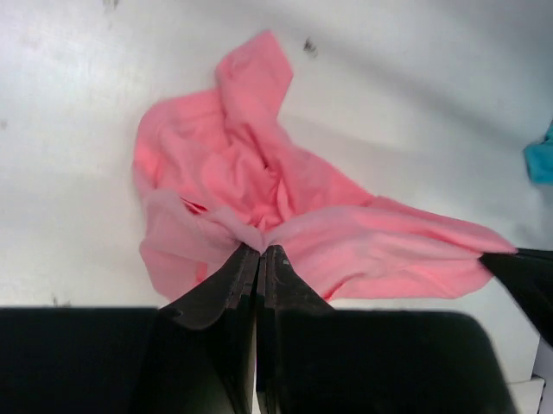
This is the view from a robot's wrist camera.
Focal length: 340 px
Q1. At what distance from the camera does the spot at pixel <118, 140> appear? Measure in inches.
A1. Estimated at 11.7 inches.

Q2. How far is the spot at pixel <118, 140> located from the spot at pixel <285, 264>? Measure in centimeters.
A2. The distance is about 24.5 centimeters.

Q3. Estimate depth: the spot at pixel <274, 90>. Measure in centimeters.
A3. The camera is 33.2 centimeters from the spot at pixel <274, 90>.

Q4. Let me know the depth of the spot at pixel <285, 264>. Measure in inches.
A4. The spot at pixel <285, 264> sits about 4.4 inches away.

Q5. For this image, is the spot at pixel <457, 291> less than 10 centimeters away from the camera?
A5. No

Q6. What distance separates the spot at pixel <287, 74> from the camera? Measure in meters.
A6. Close to 0.345 meters.

